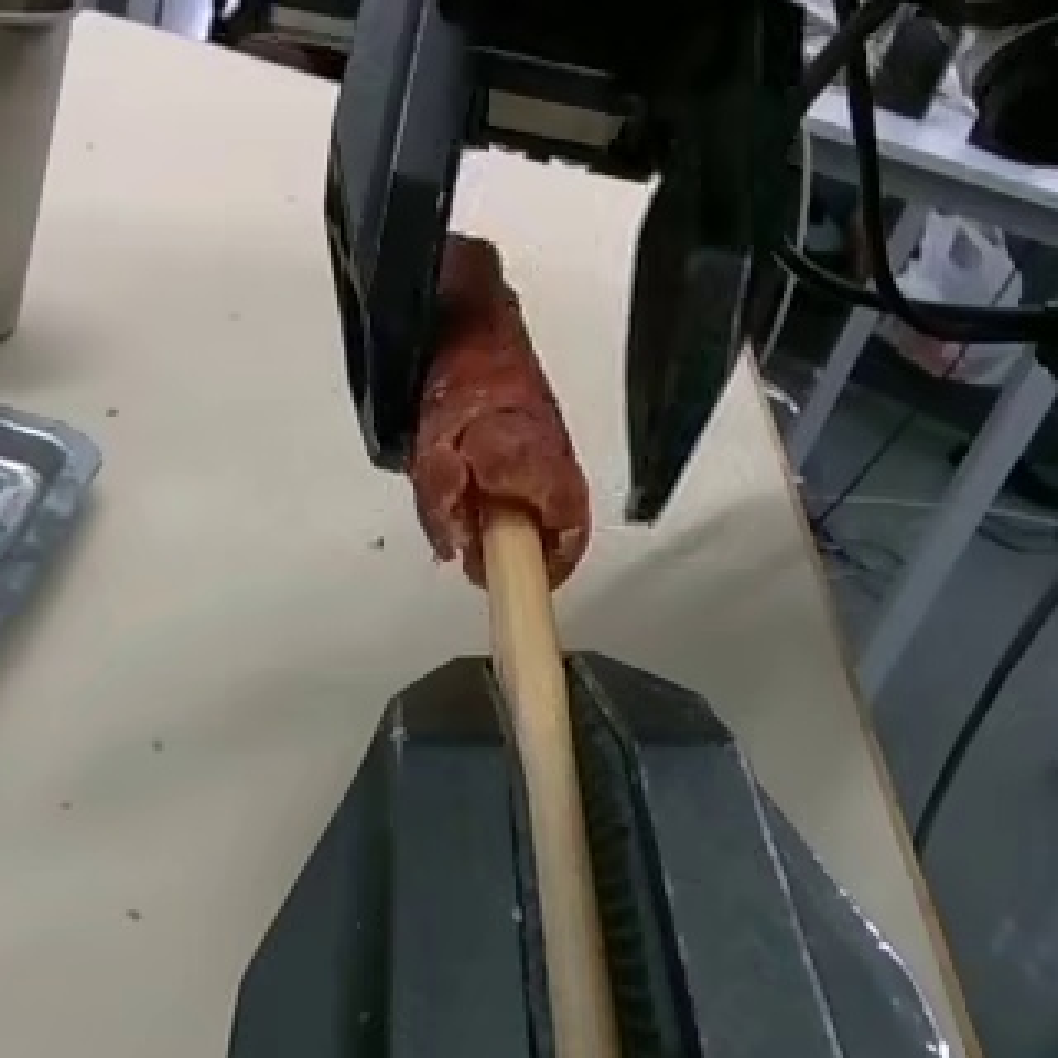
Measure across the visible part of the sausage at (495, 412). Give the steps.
True size ~ 1.6 cm
Edge pixels: (414, 440), (549, 395)
Size in pixels = sqrt((549 - 414)**2 + (440 - 395)**2) = 142 px
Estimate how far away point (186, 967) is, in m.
0.19
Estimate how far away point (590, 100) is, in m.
0.17
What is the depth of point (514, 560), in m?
0.12
